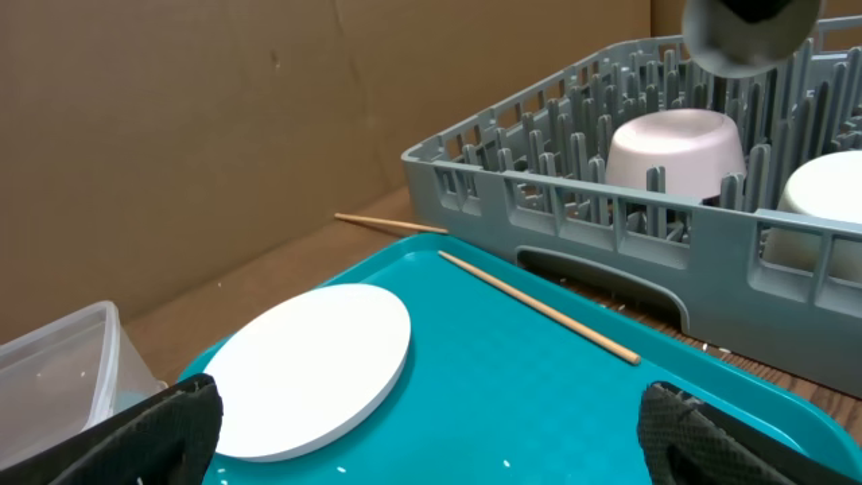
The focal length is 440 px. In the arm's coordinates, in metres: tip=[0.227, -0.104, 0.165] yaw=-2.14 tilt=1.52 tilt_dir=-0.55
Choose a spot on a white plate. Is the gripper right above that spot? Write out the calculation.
White plate: at (303, 369)
Spot straight below the gripper: below the image
Offset right in the image ~ -0.152 m
Offset up in the image ~ 0.201 m
Image right, in the arm's axes = (cos(yaw), sin(yaw)) = (cos(-2.14), sin(-2.14)) = (-0.539, -0.842)
Image up, in the arm's axes = (-sin(yaw), cos(yaw)) = (0.842, -0.539)
Move = offset right * image right + offset up * image up = -0.152 * (-0.539, -0.842) + 0.201 * (0.842, -0.539) = (0.251, 0.020) m
Goal = tip + move = (0.227, -0.104) + (0.251, 0.020) = (0.478, -0.084) m
Length of the move = sqrt(0.251**2 + 0.020**2) = 0.252 m
Lined up (within 0.02 m)? 0.252 >= 0.02, so no
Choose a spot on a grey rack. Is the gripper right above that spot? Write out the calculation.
Grey rack: at (507, 181)
Spot straight below the gripper: below the image
Offset right in the image ~ 0.047 m
Offset up in the image ~ 0.297 m
Image right, in the arm's axes = (cos(yaw), sin(yaw)) = (cos(-2.14), sin(-2.14)) = (-0.539, -0.842)
Image up, in the arm's axes = (-sin(yaw), cos(yaw)) = (0.842, -0.539)
Move = offset right * image right + offset up * image up = 0.047 * (-0.539, -0.842) + 0.297 * (0.842, -0.539) = (0.225, -0.200) m
Goal = tip + move = (0.227, -0.104) + (0.225, -0.200) = (0.452, -0.304) m
Length of the move = sqrt(0.225**2 + (-0.200)**2) = 0.301 m
Lined up (within 0.02 m)? 0.301 >= 0.02, so no
